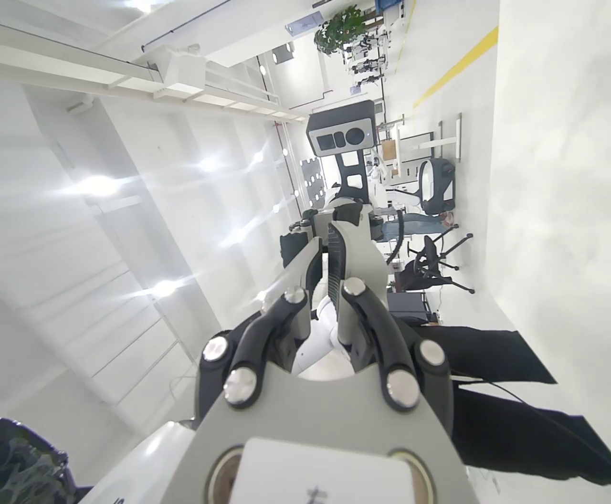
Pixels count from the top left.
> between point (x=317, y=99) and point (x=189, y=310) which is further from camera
point (x=317, y=99)
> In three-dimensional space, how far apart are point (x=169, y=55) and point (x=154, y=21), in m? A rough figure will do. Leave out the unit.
0.6
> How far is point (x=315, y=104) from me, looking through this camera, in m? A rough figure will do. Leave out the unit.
6.8
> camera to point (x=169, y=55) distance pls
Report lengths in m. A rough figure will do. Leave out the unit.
4.0
